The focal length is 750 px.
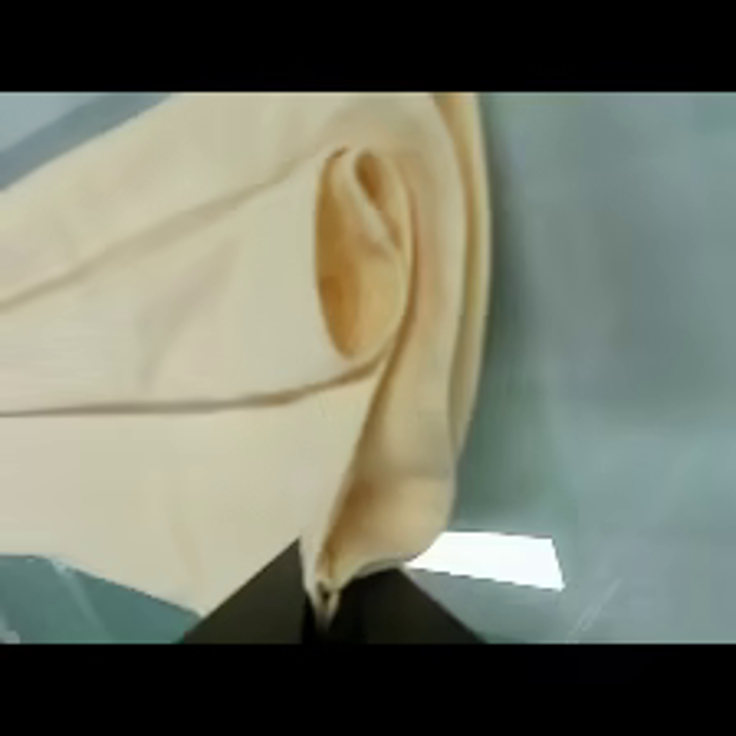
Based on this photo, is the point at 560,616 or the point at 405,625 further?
the point at 560,616

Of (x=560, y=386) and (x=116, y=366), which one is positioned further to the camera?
(x=116, y=366)

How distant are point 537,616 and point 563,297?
95mm

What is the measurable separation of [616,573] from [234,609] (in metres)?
0.098

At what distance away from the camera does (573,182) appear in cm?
15.0

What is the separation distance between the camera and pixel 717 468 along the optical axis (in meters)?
0.159

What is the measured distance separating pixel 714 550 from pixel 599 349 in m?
0.052

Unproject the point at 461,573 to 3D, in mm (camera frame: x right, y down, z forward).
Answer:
(42, 48, 221)

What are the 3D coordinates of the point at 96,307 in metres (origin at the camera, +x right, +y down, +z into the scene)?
(-0.071, -0.033, 0.240)

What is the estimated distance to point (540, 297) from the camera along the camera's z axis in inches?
6.53

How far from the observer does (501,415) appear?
0.187m

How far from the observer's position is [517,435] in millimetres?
186

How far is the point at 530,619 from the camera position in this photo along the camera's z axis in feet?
0.699

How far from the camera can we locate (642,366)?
6.21 inches

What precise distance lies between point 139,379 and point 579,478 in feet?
0.457

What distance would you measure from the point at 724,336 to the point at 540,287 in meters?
0.038

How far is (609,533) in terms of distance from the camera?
7.20 inches

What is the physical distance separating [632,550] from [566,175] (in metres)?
0.090

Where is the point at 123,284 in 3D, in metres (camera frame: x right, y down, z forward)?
(-0.060, -0.039, 0.231)

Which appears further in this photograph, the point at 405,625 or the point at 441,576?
the point at 441,576

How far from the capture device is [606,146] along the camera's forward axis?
0.143m
